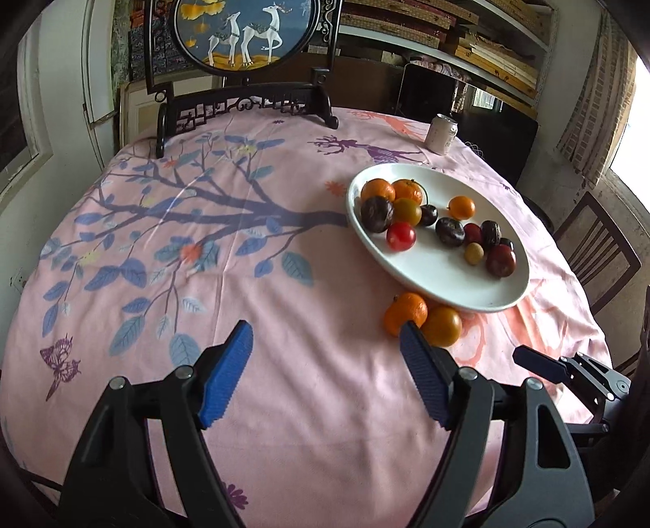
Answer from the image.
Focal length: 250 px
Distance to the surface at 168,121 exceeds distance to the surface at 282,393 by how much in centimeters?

~21.3 centimetres

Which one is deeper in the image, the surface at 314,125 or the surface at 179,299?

the surface at 314,125

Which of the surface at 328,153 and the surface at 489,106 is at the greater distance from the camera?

the surface at 489,106

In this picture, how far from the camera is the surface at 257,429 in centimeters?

~13.7 centimetres

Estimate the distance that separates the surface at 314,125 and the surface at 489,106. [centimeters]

~115.1 centimetres

